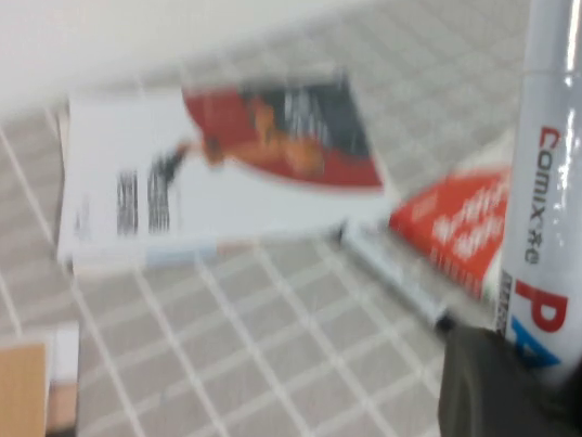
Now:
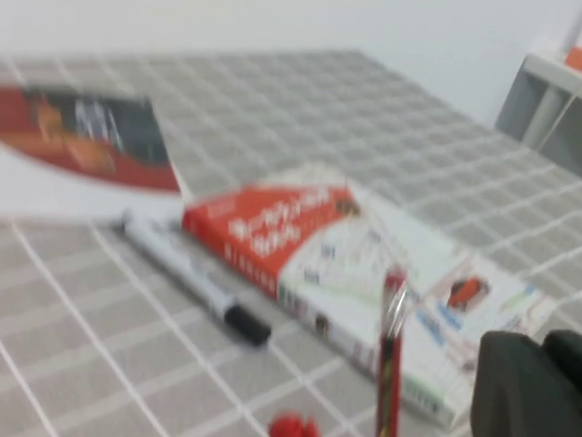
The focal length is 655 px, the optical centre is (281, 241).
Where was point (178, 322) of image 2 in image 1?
[396, 331]
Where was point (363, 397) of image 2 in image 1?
hidden
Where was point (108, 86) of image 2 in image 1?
[308, 65]
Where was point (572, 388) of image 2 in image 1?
on the gripper
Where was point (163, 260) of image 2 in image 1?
[377, 268]
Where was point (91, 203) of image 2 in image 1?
[310, 212]
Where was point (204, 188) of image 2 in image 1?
[406, 175]
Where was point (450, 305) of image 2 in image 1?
out of view
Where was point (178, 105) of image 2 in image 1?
[374, 74]
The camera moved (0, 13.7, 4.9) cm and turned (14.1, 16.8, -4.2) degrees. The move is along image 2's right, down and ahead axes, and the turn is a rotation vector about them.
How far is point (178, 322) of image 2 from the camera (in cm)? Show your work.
Match in image 1: (396, 331)
Lens distortion: small
Corrected for the turn = (396, 331) rotated by (-14.1, -16.8, 4.2) degrees = (189, 506)
Shift in y = 506 - 322 = 184 px
Pixels from centre = 506 - 241 = 265 px
Depth = (focal length * move down - pixels from centre * move ahead) / shift = (655 * 13.7 - 265 * 4.9) / 184 = (8973.5 - 1298.5) / 184 = 7675 / 184 = 41.7 cm
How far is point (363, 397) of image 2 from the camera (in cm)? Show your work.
Match in image 1: hidden, so can't triangulate
Estimated depth ~ 39.8 cm
